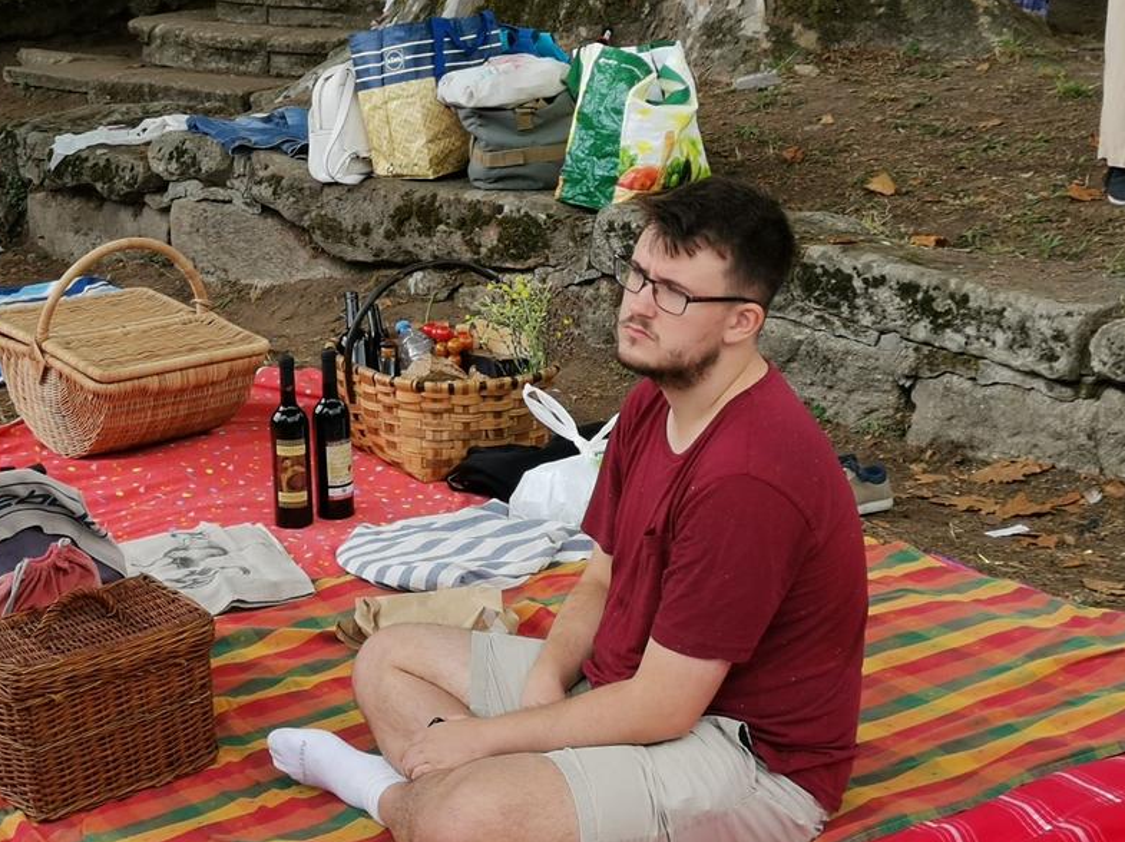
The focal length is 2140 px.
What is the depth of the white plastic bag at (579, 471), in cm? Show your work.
Edges: (550, 393), (512, 514)
Actual size: about 32.3 cm
Size in pixels = sqrt((550 - 512)^2 + (514 - 393)^2) = 127 px
Distance = focal length * actual size / size in pixels = 2140 * 32.3 / 127 = 544.3 cm
